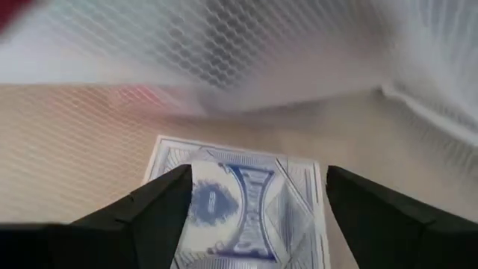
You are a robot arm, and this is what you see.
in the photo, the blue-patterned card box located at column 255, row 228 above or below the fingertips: below
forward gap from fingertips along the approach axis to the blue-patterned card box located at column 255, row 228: 8 mm
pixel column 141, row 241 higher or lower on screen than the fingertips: lower
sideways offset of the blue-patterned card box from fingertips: left 1 mm
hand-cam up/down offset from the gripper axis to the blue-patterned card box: down 38 mm
